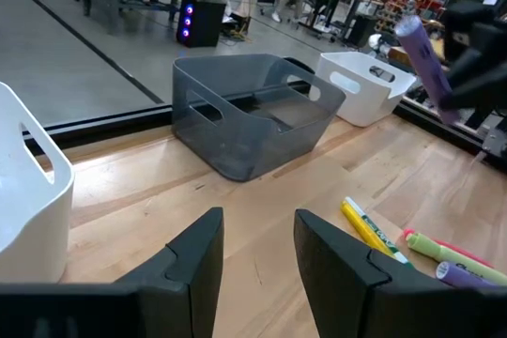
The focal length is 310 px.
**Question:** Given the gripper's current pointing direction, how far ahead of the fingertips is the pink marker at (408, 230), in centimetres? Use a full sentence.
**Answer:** Only counting the approach direction, the pink marker at (408, 230) is forward of the fingertip plane by 19.1 cm.

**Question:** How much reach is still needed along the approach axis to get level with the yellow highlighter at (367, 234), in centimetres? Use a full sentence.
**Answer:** Along the tool axis, the yellow highlighter at (367, 234) sits beyond the tool tip by 16.7 cm.

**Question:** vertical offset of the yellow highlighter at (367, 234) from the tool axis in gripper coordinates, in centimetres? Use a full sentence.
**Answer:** The up/down move of the end effector in its own frame that lines it up with the yellow highlighter at (367, 234) is 10.7 cm down.

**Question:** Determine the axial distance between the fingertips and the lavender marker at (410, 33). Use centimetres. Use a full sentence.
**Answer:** Moving straight along its axis, the tool tip reaches the level of the lavender marker at (410, 33) after 16.2 cm.

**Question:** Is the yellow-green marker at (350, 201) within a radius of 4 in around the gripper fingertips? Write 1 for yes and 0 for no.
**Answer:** 0

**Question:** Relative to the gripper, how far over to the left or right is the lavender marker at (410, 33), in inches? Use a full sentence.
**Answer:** In the left-right direction, the lavender marker at (410, 33) is displaced from the claw by 4.9 in right.

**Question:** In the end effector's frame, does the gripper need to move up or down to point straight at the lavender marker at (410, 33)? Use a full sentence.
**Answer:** In the gripper's own frame, the vertical direction toward the lavender marker at (410, 33) is up.

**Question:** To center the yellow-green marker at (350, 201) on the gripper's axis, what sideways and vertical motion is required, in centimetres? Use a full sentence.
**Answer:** The alignment correction needed for the yellow-green marker at (350, 201) in the tool frame is 11.5 cm right and 9.0 cm down.

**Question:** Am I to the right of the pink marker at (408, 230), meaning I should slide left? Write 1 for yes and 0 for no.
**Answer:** 0

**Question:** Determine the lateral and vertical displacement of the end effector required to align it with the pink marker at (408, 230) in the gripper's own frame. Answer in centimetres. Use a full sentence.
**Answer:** Aligning the claw with the pink marker at (408, 230) in the gripper frame takes 17.6 cm right and 11.7 cm down.

